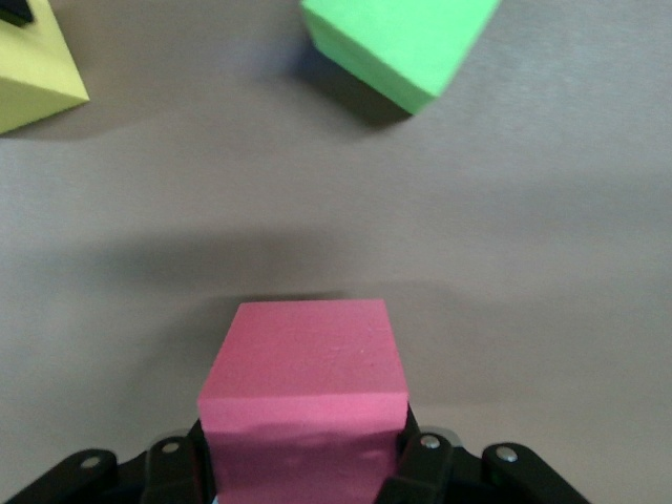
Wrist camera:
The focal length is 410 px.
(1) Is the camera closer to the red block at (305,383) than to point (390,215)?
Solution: Yes
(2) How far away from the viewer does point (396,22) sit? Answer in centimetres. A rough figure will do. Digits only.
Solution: 14
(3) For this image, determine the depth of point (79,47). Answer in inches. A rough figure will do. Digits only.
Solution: 8
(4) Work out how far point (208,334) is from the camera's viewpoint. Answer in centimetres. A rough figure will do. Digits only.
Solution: 23
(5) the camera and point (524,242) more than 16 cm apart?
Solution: Yes
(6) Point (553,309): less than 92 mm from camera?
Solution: No
